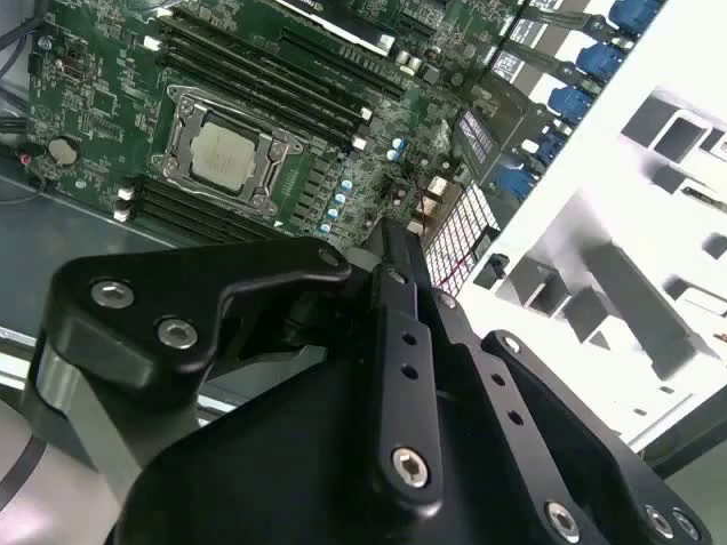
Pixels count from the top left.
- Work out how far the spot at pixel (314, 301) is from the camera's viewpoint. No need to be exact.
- 0.11 m or so.
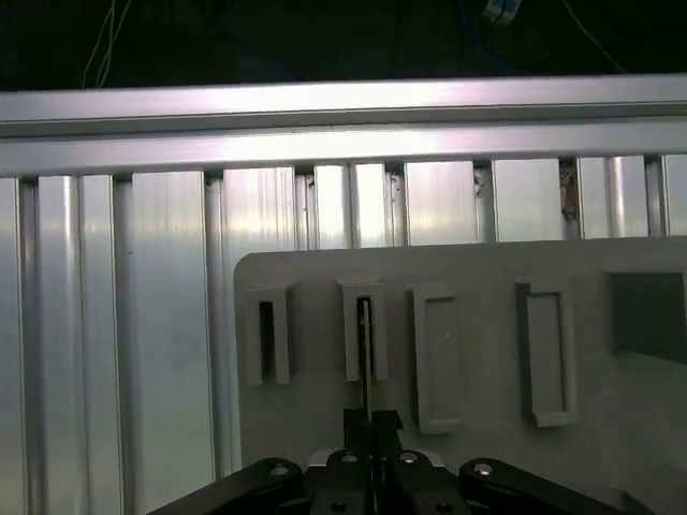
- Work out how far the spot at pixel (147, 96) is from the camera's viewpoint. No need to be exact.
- 0.18 m or so.
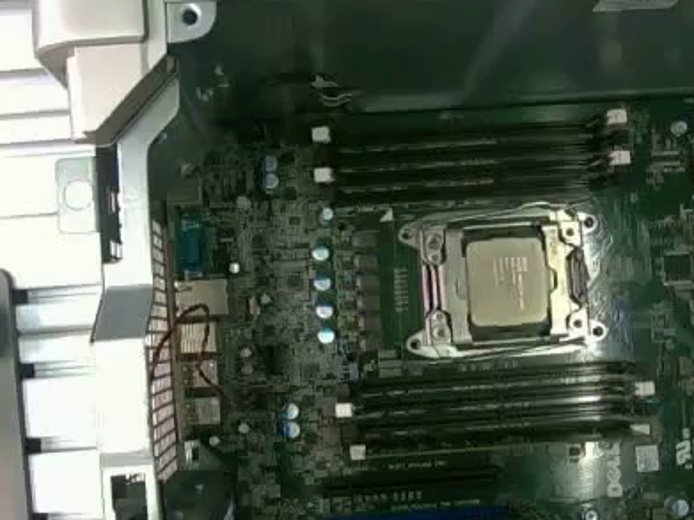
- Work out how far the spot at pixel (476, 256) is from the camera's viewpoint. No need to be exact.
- 0.36 m or so.
